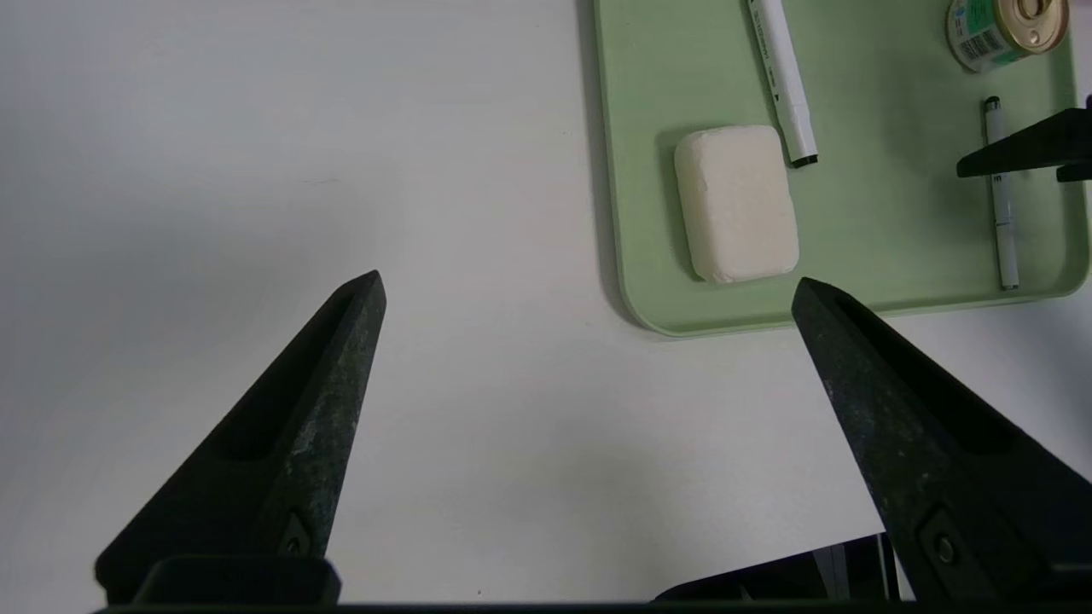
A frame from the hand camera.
**Question:** Tell me the width of the white block in the real world. Answer in cm.
**Answer:** About 6 cm.

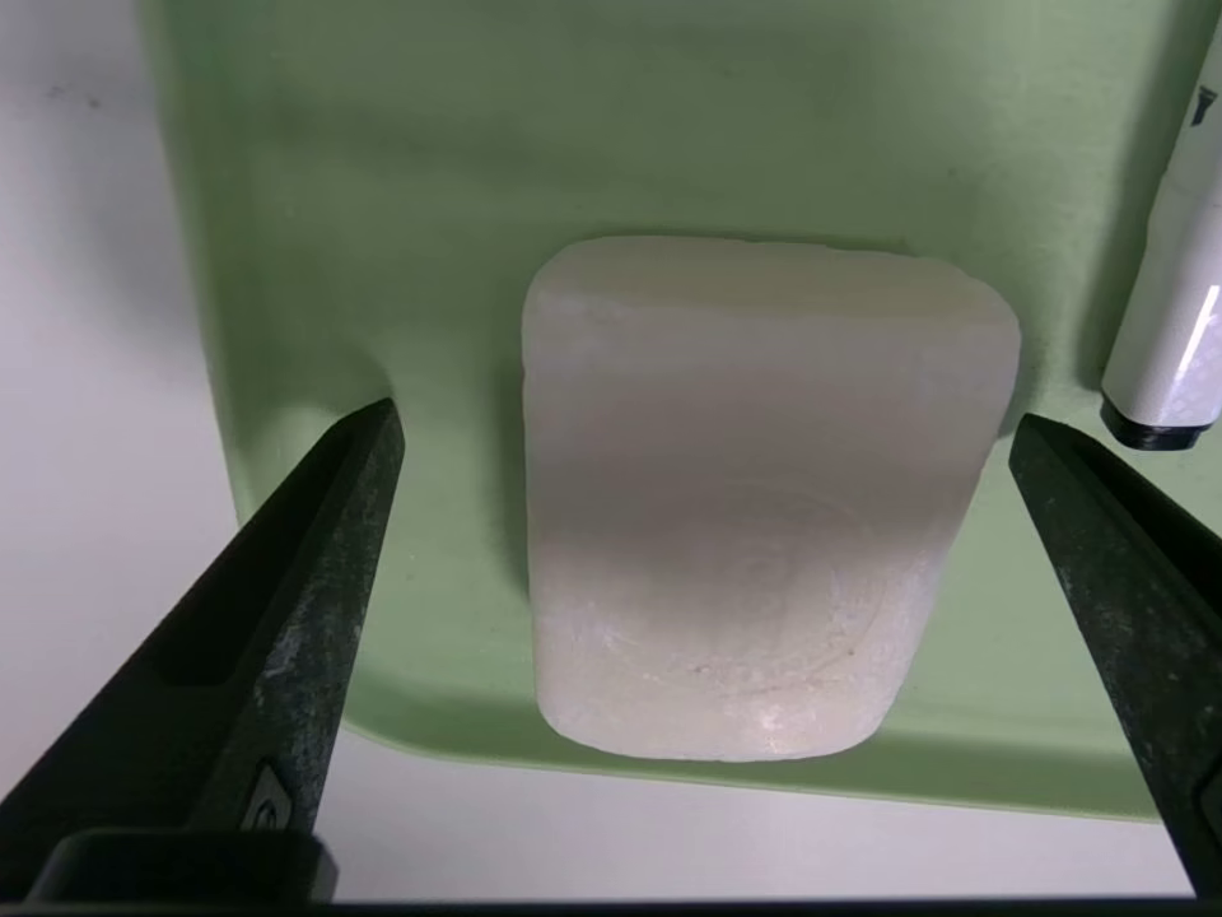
**Question:** Tell me the width of the white soap bar in the real world. Answer in cm.
**Answer:** About 6 cm.

